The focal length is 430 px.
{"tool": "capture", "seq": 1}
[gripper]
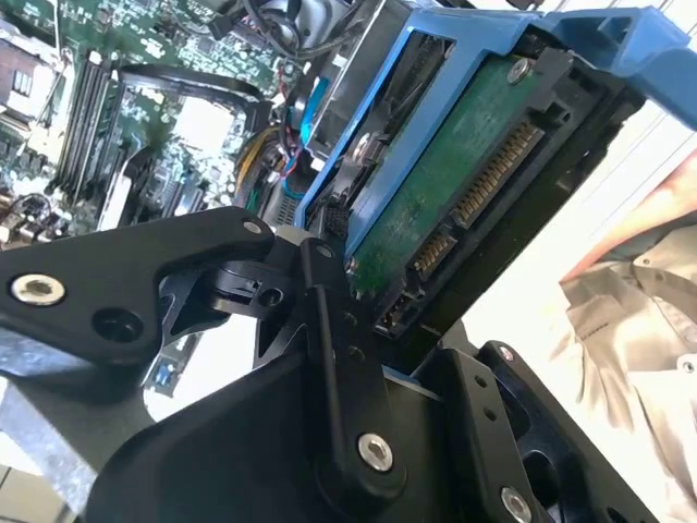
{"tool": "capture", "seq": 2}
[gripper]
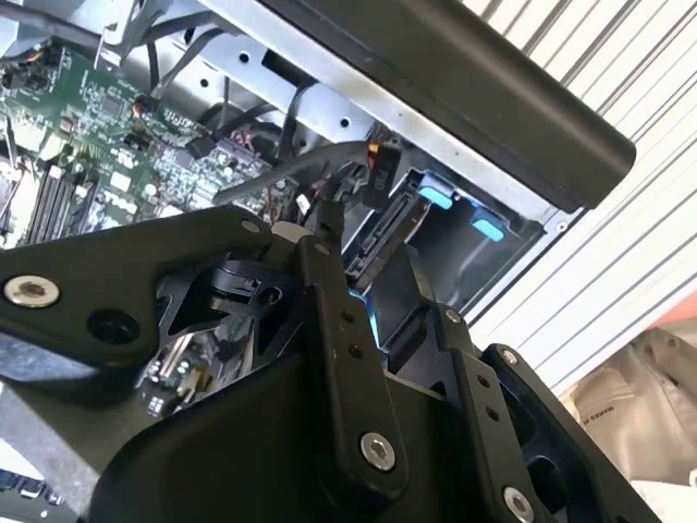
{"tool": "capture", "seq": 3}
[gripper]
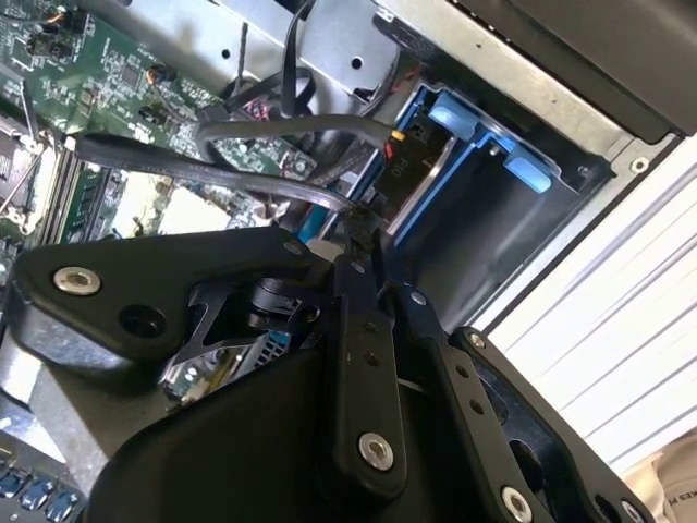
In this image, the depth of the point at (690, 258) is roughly 12 inches.
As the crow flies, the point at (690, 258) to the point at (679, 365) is 4 inches.
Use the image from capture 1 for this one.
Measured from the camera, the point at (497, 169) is 4 inches away.
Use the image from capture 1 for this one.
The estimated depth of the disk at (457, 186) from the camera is 4 inches.
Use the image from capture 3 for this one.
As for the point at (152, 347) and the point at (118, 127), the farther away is the point at (118, 127).
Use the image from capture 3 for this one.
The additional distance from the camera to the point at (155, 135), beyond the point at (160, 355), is 9 inches.
